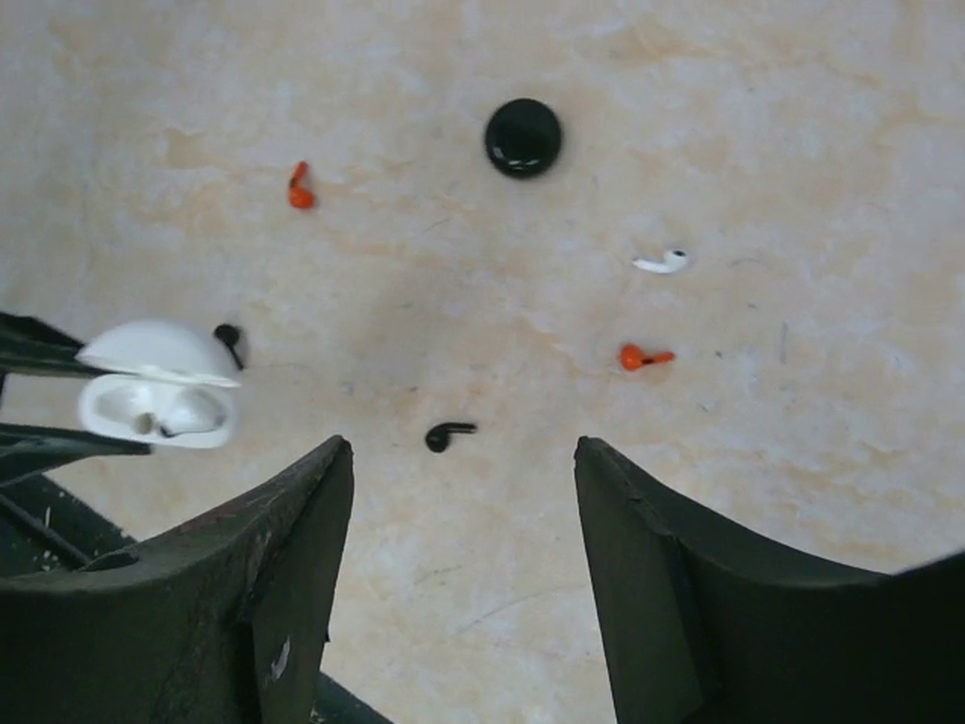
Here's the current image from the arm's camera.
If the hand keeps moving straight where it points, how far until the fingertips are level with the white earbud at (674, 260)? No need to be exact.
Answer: 0.20 m.
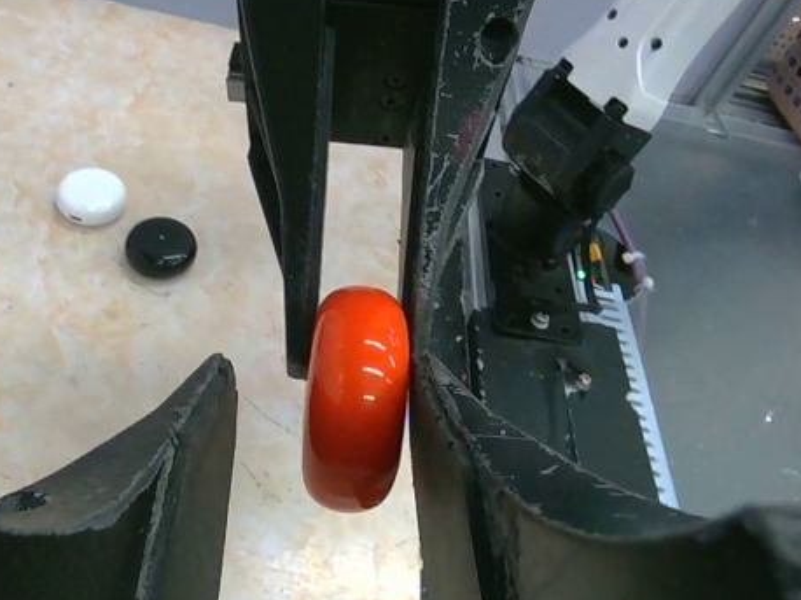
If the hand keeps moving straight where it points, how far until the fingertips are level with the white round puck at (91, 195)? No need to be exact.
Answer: 0.28 m.
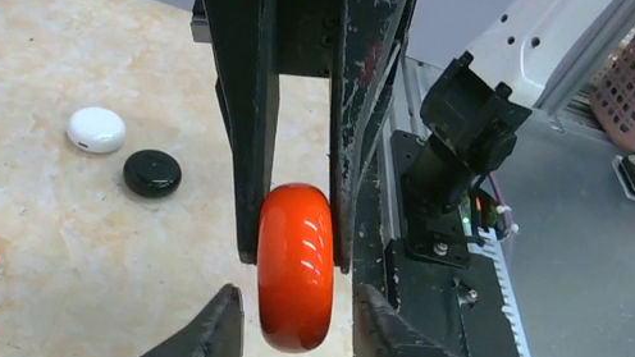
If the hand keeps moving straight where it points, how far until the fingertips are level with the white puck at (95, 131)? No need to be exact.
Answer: 0.26 m.
